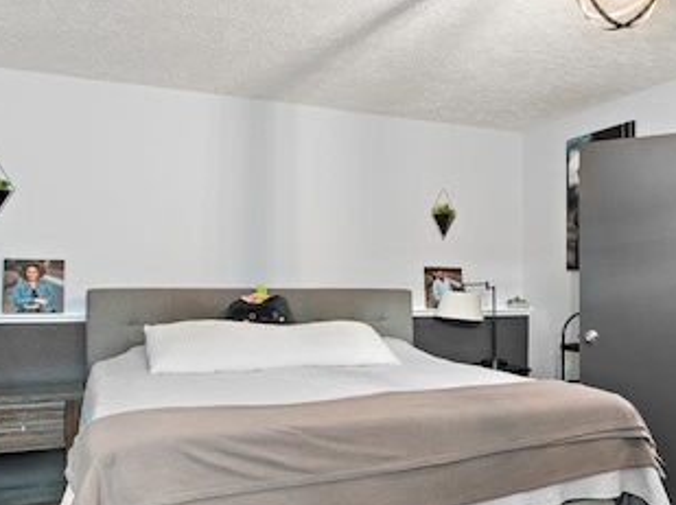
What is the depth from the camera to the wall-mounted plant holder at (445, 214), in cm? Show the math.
Edges: (442, 190), (441, 238)
Real span across the view ≈ 37.0 cm
Apparent span = √((442 − 441)² + (238 − 190)²) = 48 px
Focal length ≈ 620 px
Distance = focal length × real span ÷ apparent span = 620 × 37.0 ÷ 48 = 477.9 cm
